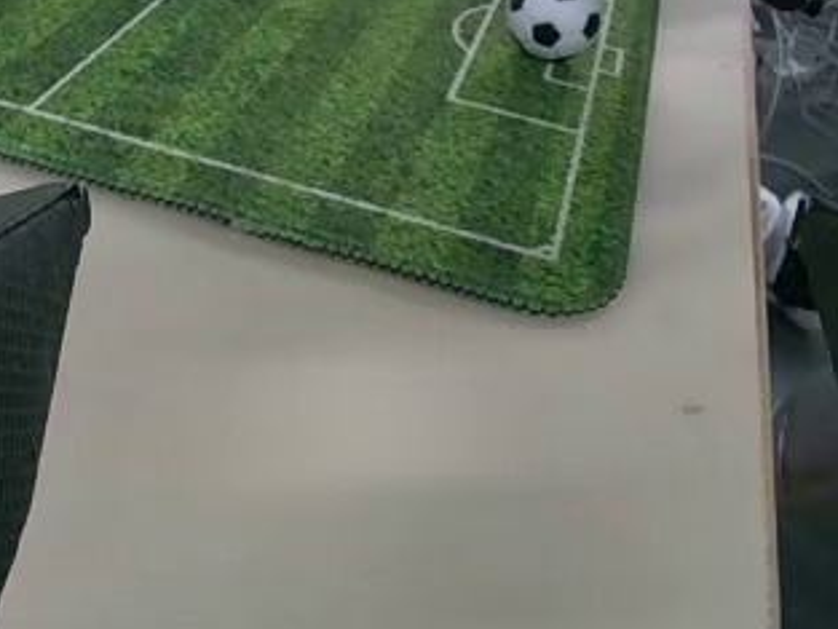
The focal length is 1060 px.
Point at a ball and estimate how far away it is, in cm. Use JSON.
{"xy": [552, 9], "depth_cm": 25.3}
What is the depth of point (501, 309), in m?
0.181
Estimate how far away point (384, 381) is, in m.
0.165
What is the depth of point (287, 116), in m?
0.222
